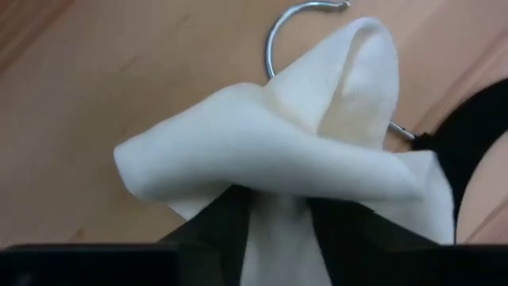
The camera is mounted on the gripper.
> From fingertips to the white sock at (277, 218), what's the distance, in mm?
Measured from the fingertips, the white sock at (277, 218) is 12 mm away.
